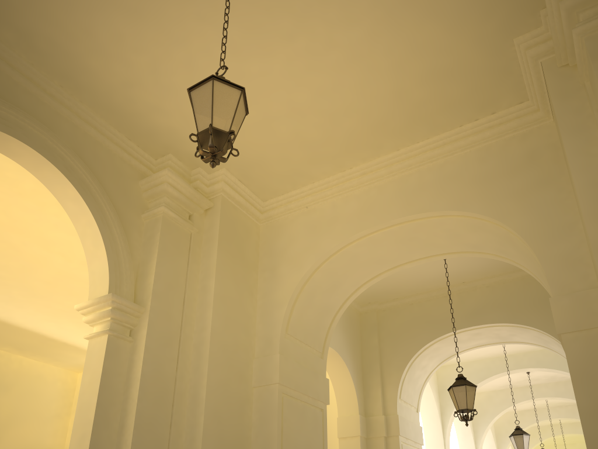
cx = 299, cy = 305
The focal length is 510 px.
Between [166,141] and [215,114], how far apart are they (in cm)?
366

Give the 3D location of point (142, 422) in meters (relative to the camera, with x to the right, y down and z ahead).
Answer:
(-1.81, 1.35, 5.91)

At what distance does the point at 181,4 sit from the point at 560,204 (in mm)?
4694

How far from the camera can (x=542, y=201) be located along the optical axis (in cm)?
604

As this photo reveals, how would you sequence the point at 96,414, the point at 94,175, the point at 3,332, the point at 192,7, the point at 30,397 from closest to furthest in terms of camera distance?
the point at 192,7, the point at 96,414, the point at 94,175, the point at 3,332, the point at 30,397

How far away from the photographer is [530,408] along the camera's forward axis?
21189 millimetres

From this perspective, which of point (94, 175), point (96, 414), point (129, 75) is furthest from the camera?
point (94, 175)

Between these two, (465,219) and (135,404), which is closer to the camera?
(135,404)

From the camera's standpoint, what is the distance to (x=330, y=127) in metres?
6.83

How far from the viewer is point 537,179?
618 cm

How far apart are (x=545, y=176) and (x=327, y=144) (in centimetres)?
283

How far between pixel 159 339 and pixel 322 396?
9.38ft

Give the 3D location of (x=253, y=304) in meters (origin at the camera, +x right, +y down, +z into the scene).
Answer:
(-0.69, -0.02, 7.81)

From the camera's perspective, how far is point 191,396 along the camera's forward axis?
6.55 meters

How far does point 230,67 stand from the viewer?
5964 mm

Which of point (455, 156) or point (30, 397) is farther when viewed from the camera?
point (30, 397)

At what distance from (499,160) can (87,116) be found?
530cm

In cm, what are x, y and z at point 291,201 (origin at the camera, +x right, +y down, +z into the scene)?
(-13, -166, 812)

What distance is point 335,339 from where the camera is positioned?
10638 mm

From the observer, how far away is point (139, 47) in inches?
225

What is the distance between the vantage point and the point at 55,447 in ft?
52.5

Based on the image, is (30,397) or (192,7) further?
(30,397)

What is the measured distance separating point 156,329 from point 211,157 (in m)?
3.23
